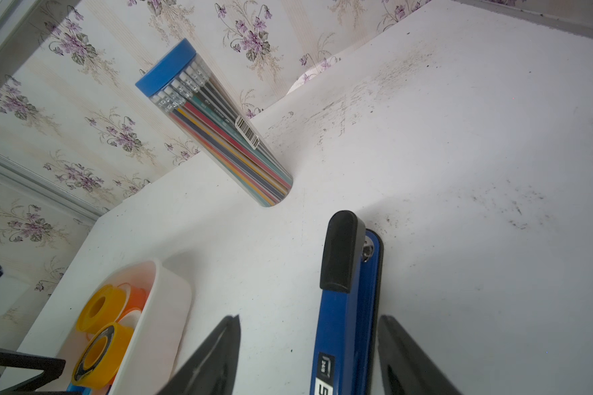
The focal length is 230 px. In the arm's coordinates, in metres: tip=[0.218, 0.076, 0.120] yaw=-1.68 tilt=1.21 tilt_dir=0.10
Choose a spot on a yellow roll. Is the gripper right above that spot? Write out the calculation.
Yellow roll: at (104, 307)
Spot straight below the gripper: (377, 362)
Offset right in the image ≈ -0.319 m
Offset up in the image ≈ 0.060 m
Image right, in the arm's axes = (cos(yaw), sin(yaw)) = (cos(-1.68), sin(-1.68)) = (-0.109, -0.994)
Image up, in the arm's axes = (-sin(yaw), cos(yaw)) = (0.994, -0.109)
Move = offset right × image right + offset up × image up = -0.319 × (-0.109, -0.994) + 0.060 × (0.994, -0.109) = (0.094, 0.311) m
Goal = tip + move = (0.218, 0.076) + (0.094, 0.311) = (0.312, 0.387) m
Length of the move = √(0.094² + 0.311²) = 0.325 m
Lined up (within 0.02 m)? 0.325 ≥ 0.02, so no
